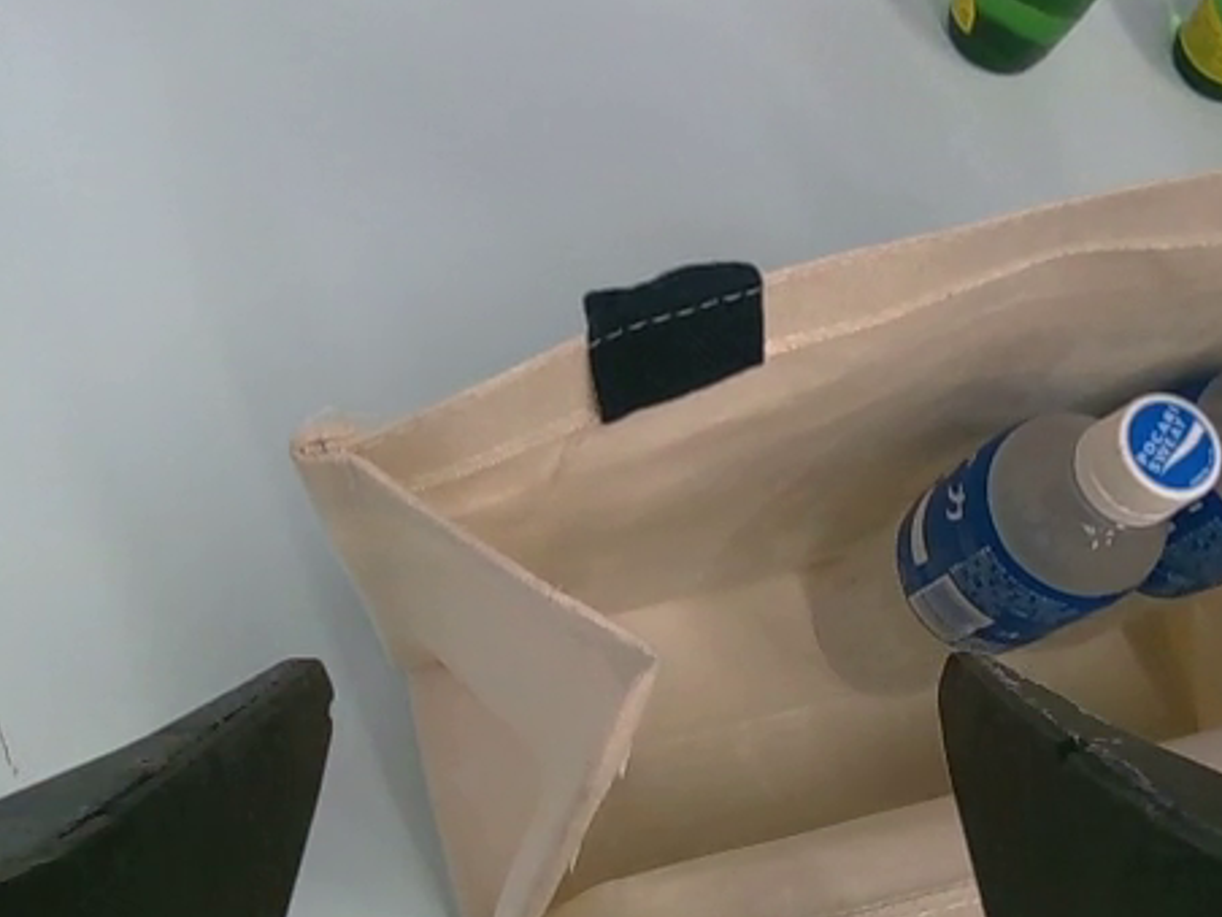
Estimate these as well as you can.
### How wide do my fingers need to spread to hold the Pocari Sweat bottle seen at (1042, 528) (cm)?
5.8 cm.

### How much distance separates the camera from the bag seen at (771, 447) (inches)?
12.3 in.

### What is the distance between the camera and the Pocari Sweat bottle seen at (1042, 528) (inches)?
12.1 in.

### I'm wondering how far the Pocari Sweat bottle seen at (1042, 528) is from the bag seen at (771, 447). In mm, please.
82 mm.

